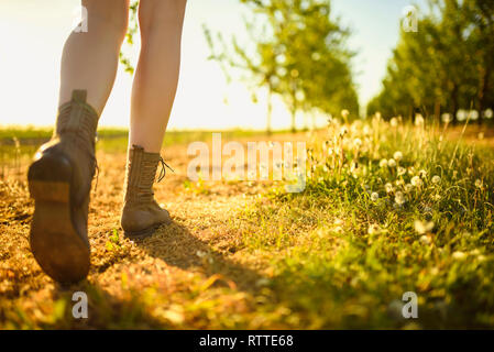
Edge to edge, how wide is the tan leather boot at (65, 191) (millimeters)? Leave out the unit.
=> 108
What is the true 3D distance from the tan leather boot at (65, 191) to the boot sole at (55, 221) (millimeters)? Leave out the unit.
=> 58
